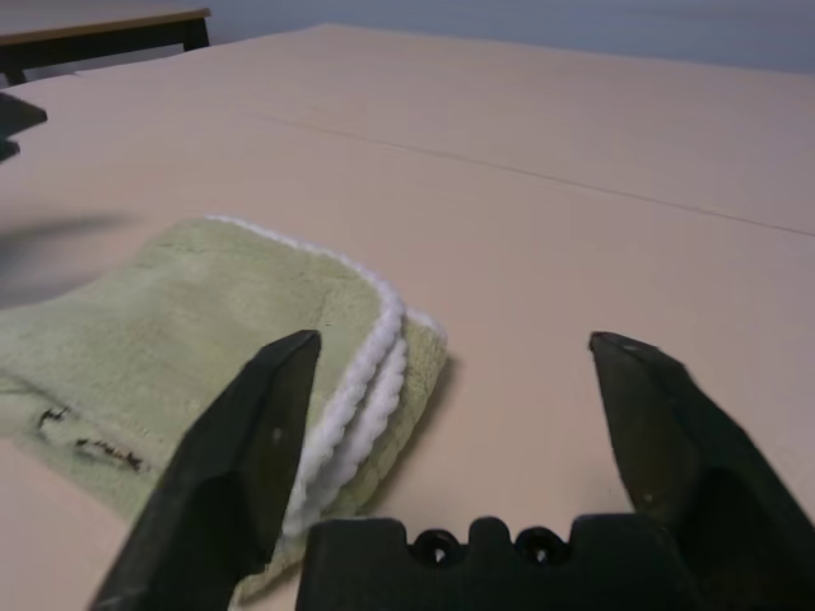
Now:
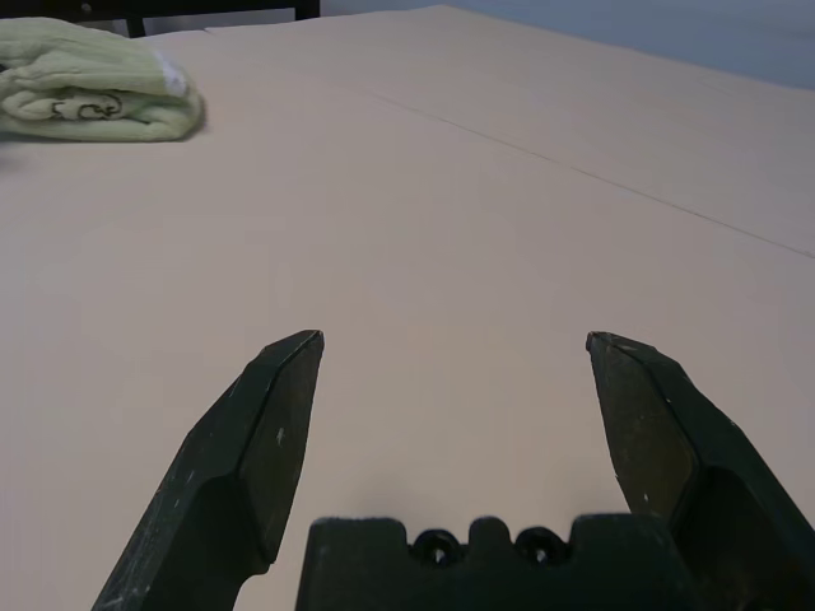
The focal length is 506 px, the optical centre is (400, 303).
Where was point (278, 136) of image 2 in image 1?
[175, 167]
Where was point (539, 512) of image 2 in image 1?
[482, 494]
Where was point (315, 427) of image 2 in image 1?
hidden
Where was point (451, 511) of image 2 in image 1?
[393, 511]
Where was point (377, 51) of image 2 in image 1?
[272, 73]
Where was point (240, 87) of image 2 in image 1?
[130, 123]
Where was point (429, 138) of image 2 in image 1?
[333, 149]
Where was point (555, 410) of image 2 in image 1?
[487, 391]
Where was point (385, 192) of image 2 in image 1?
[292, 207]
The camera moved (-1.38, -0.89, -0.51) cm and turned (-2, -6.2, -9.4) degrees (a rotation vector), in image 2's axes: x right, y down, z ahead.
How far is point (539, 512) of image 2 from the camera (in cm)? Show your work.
Same point in image 1: (482, 494)
Lens distortion: small
With the camera's turn undone = (482, 494) rotated by (2, 6.2, 9.4) degrees = (506, 493)
Parallax in x = 506 − 539 = -33 px
Pixels from centre = 506 − 400 = 106 px
Depth = (focal length × move right − pixels from centre × move ahead) / parallax = (506 × (-1.38) − 106 × (-0.51)) / (-33) = (-698.28 − (-54.06)) / (-33) = -644.22 / (-33) = 19.5 cm
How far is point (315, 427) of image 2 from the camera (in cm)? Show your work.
Same point in image 1: hidden, so can't triangulate
Depth by eye ≈ 20.8 cm
